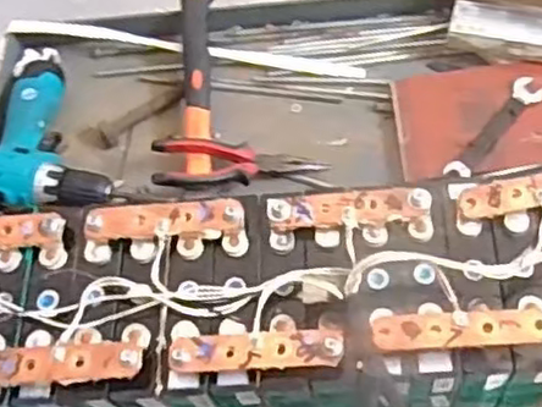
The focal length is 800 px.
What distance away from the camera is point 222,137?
0.925m

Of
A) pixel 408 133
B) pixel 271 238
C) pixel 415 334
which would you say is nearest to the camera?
pixel 415 334

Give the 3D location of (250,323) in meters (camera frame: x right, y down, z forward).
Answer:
(-0.012, 0.075, 0.511)

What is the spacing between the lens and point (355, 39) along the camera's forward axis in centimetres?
99.1

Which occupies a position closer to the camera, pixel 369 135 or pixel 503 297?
pixel 503 297

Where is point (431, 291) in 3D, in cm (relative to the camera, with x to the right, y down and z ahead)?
(10.3, 5.6, 50.9)

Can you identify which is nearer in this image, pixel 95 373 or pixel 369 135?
pixel 95 373

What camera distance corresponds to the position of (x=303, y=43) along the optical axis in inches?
39.07

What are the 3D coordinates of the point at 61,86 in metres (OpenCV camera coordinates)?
(-0.254, -0.145, 0.991)

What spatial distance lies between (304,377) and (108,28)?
0.682 m

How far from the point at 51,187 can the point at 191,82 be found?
0.658 feet

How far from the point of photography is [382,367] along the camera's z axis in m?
0.484

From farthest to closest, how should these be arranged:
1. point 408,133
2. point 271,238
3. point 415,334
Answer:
point 408,133
point 271,238
point 415,334

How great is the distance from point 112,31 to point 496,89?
49.4 cm

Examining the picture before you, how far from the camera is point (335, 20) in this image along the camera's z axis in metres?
1.008

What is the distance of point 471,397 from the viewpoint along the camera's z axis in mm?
548

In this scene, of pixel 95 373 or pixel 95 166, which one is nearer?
pixel 95 373

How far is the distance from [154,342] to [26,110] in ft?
1.676

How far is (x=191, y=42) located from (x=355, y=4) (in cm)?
21.5

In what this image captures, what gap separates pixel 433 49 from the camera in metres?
0.940

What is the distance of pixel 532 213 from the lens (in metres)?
0.514

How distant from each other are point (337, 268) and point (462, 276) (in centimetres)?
8.1

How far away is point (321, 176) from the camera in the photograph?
2.945ft
